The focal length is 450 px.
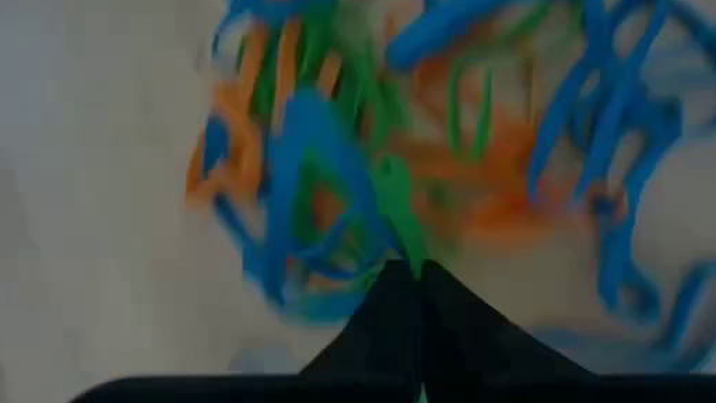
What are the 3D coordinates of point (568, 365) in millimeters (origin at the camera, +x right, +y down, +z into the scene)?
(28, 22, 59)

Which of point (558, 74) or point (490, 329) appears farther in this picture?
point (558, 74)

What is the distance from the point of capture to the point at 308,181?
0.167 meters

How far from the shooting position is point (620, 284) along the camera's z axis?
0.484 feet

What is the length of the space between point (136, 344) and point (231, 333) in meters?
0.048

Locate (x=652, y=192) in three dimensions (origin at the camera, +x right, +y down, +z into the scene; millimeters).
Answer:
(98, -3, 145)

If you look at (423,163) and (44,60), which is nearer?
(423,163)

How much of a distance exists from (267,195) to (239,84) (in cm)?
4.6

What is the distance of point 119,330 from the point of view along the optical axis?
20.5 cm

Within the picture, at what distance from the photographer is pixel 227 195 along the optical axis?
0.618 feet

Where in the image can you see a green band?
(397, 218)

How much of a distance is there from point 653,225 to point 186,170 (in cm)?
18.0

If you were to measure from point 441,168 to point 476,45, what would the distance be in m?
0.046

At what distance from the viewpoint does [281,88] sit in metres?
0.172

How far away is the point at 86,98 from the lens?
212mm

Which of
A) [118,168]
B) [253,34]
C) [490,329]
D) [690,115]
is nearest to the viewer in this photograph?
[490,329]

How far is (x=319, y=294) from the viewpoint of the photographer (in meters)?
0.174

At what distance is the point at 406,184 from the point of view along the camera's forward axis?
0.163m
